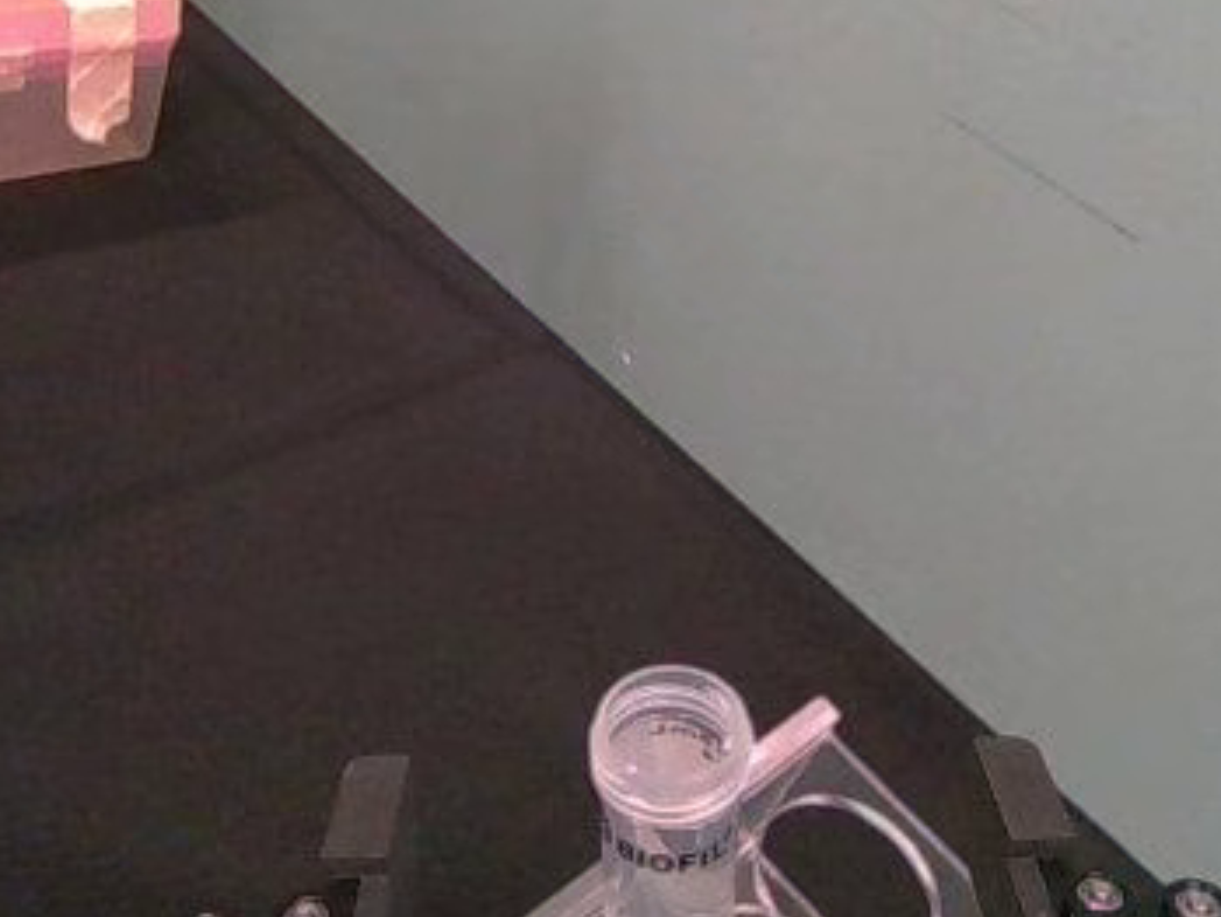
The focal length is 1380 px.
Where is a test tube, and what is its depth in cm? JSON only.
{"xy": [673, 736], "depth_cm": 15.6}
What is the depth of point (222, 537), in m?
0.317
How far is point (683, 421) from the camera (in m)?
0.892
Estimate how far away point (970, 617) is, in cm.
78.1
